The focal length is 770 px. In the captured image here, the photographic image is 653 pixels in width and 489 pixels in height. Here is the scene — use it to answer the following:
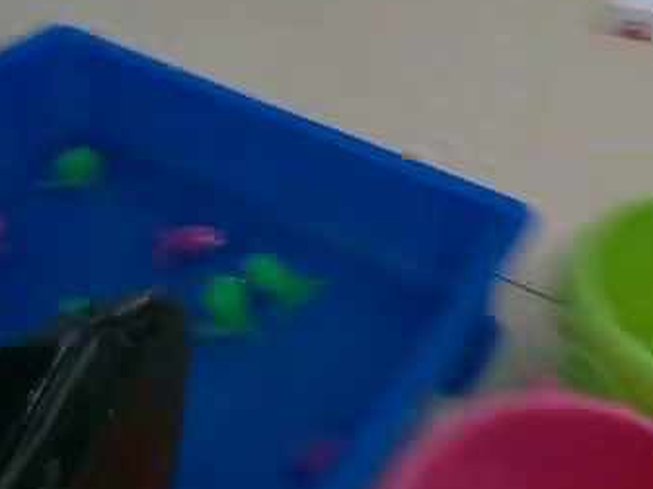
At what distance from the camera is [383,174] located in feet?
1.12

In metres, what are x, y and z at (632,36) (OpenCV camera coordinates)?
(0.241, -0.165, 0.582)

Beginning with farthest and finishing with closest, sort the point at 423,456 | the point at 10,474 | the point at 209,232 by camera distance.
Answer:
the point at 209,232 > the point at 423,456 > the point at 10,474

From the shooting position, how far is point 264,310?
0.35 meters

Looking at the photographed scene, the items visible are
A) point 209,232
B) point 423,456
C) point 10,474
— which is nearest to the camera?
point 10,474

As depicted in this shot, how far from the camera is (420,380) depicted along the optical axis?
250mm

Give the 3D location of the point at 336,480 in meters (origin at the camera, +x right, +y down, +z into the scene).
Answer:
(0.003, 0.070, 0.228)

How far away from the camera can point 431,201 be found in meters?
0.34

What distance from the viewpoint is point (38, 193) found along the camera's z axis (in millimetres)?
412

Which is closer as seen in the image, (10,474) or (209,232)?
(10,474)

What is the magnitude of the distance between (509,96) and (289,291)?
24.5 cm

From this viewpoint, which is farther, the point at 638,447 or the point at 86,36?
the point at 86,36

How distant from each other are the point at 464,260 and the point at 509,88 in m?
0.22

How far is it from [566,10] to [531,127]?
0.599 ft

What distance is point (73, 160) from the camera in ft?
1.37

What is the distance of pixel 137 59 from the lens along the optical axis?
1.318 ft

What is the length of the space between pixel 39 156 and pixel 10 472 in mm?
401

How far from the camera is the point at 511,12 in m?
0.60

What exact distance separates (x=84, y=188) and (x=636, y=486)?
308mm

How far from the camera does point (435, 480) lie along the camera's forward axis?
0.23 m

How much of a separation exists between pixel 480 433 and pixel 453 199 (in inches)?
4.86

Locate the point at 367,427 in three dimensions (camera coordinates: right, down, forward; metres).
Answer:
(0.013, 0.057, 0.238)
